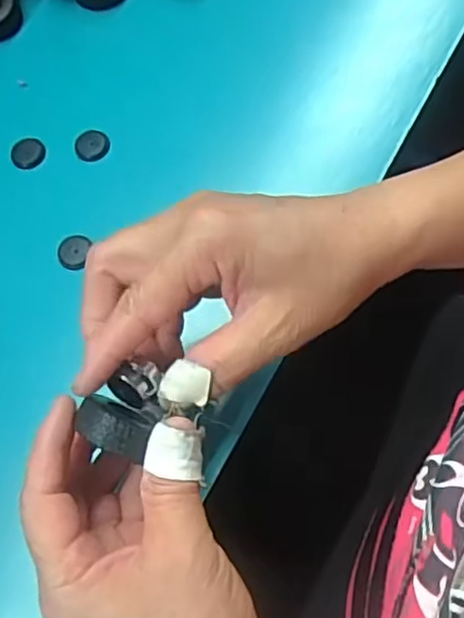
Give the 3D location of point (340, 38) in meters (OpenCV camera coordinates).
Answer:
(0.070, -0.171, 0.433)

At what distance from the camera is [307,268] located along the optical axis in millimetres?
259

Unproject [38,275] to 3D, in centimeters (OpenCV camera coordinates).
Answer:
(-11.4, -1.9, 39.3)

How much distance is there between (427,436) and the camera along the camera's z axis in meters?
0.52

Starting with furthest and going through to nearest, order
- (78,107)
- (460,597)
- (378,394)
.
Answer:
(378,394) → (78,107) → (460,597)

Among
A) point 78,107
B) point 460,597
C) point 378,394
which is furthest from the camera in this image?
point 378,394

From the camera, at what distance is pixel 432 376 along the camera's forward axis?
1.695 feet

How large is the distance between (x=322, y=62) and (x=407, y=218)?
0.19m

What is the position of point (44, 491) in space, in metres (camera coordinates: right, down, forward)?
(-0.074, 0.072, 0.254)

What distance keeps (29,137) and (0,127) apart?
0.03 meters

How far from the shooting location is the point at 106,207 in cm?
40.1

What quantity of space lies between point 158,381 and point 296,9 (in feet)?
0.95

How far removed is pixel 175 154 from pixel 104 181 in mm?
47

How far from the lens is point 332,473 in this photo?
0.52 metres

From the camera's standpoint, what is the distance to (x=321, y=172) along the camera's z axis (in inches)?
15.70

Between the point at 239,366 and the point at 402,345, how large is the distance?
289 mm

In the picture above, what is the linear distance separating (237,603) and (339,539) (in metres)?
0.29

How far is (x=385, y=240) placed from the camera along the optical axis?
267 millimetres

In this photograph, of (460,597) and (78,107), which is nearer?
(460,597)

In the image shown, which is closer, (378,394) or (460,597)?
(460,597)

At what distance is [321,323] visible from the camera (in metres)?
0.27

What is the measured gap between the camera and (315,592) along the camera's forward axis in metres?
0.49
